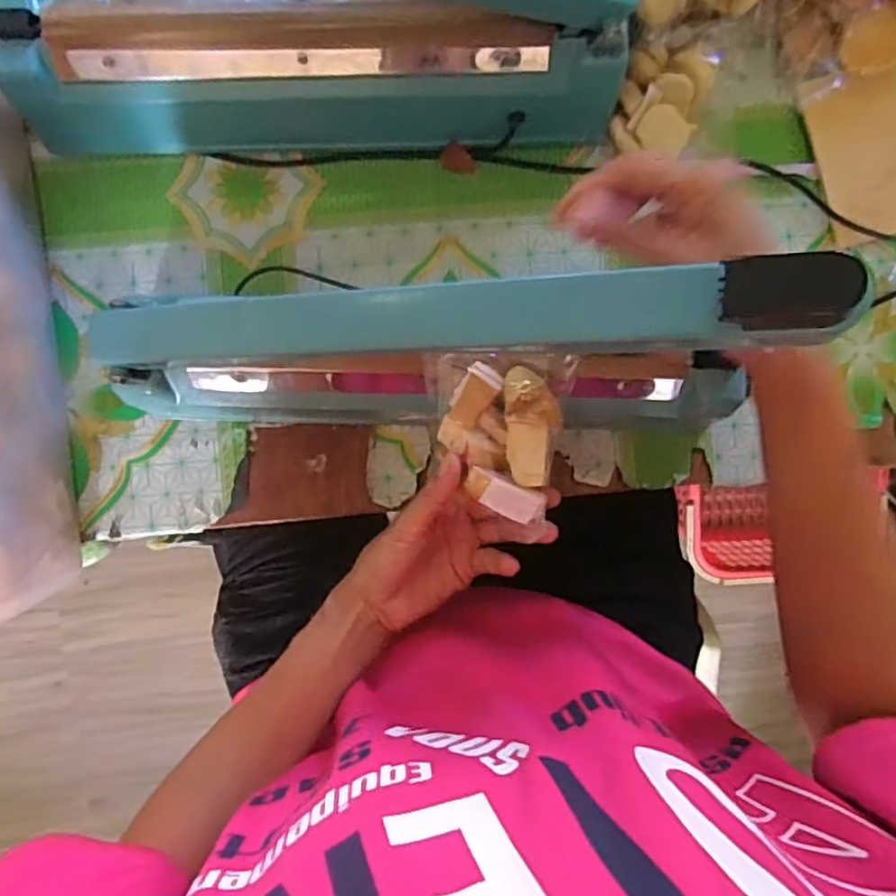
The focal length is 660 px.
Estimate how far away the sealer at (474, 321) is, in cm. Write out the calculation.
Opposite edges: (97, 365), (864, 310)
True size: about 41.4 cm
Size in pixels = sqrt((864 - 97)^2 + (365 - 310)^2) = 769 px
Distance = focal length * true size / size in pixels = 660 * 41.4 / 769 = 35.5 cm
